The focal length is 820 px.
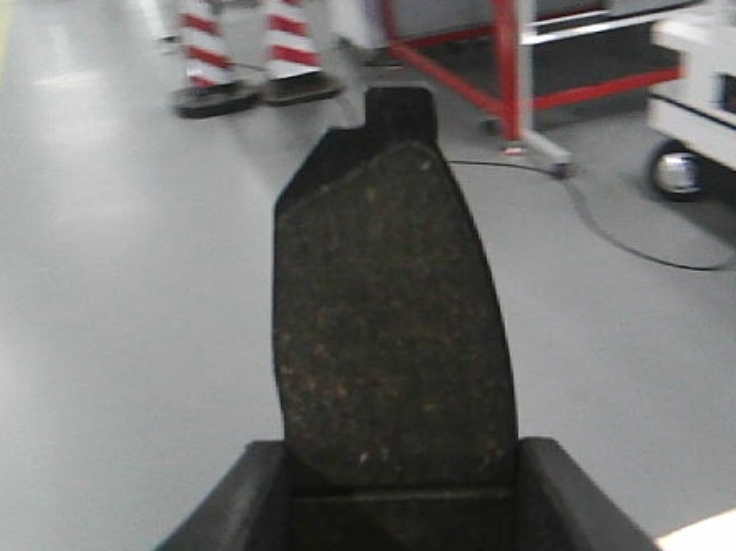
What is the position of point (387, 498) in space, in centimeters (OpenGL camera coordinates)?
(0.3, -3.2, -11.6)

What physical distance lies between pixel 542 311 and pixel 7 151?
255.0 cm

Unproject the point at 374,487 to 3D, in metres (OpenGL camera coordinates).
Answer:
(0.001, -0.030, -0.116)

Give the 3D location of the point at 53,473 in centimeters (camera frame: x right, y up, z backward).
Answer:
(-65.3, -41.5, -173.9)

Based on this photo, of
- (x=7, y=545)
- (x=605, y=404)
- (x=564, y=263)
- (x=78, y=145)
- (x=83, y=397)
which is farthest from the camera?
(x=78, y=145)

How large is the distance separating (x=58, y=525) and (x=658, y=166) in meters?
1.906

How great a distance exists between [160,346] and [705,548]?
1839mm

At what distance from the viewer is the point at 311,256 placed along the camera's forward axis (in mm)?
128

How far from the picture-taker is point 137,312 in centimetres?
227.3

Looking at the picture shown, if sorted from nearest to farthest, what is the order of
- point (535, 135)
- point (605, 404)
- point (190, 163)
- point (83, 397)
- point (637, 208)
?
point (605, 404) → point (83, 397) → point (637, 208) → point (535, 135) → point (190, 163)

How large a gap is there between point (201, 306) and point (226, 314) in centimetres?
9.8

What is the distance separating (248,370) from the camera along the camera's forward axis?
77.72 inches

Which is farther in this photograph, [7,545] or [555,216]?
[555,216]

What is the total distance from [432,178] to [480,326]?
26 millimetres

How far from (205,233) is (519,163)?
1120mm

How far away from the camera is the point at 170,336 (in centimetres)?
215.4

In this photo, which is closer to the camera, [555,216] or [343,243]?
[343,243]

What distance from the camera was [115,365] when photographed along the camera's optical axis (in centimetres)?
206.1

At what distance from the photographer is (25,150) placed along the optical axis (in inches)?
140.20

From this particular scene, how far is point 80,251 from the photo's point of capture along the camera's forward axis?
2650 mm

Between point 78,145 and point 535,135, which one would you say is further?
point 78,145

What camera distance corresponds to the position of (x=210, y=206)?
9.367ft

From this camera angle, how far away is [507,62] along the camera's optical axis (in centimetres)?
282.0
